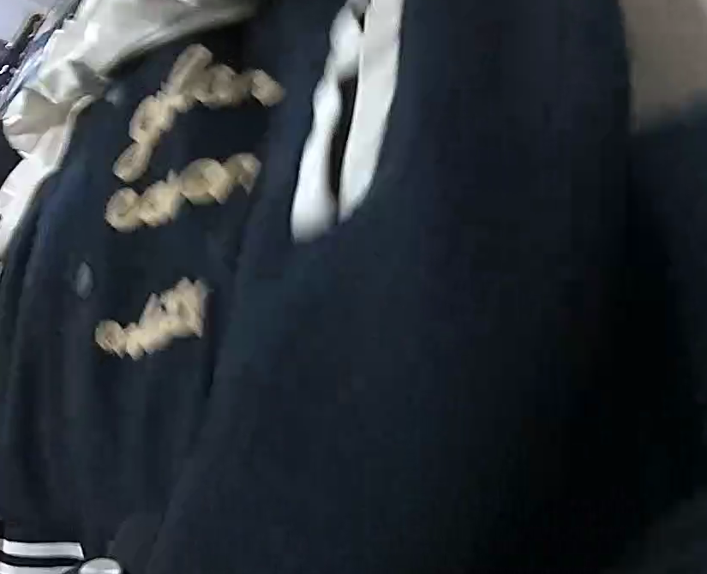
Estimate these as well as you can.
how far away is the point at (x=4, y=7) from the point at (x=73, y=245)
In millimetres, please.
~2484 millimetres
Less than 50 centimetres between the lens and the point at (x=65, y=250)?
Yes
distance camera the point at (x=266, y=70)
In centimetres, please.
It's 20 centimetres away.
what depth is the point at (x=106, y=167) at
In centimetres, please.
Close to 25 centimetres.
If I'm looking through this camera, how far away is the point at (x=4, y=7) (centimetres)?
I'd say 179 centimetres.
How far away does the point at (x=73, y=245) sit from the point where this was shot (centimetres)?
Around 24 centimetres.
